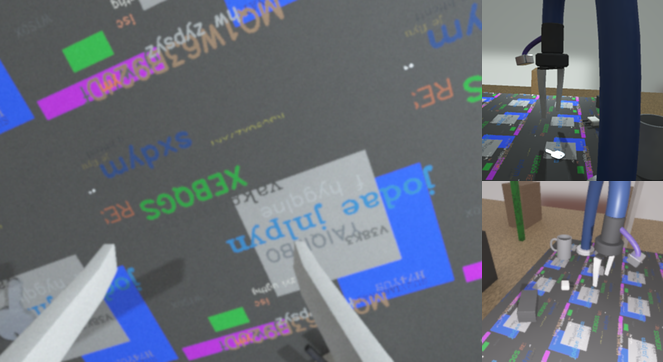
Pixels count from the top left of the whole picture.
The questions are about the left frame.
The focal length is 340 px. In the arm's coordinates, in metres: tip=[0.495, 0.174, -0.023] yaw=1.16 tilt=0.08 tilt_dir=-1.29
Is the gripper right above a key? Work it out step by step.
Key: at (14, 313)
Where the gripper would land: (212, 211)
Offset right in the image ≈ -0.119 m
Offset up in the image ≈ -0.068 m
Image right, in the arm's axes = (cos(yaw), sin(yaw)) = (cos(1.16), sin(1.16)) = (0.399, 0.917)
Image up, in the arm's axes = (-sin(yaw), cos(yaw)) = (-0.917, 0.399)
Move = offset right × image right + offset up × image up = -0.119 × (0.399, 0.917) + (-0.068) × (-0.917, 0.399) = (0.015, -0.136) m
Goal = tip + move = (0.495, 0.174) + (0.015, -0.136) = (0.510, 0.038) m
Distance to move = √(0.015² + (-0.136)²) = 0.137 m
Lined up (within 0.02 m)? 0.137 ≥ 0.02, so no
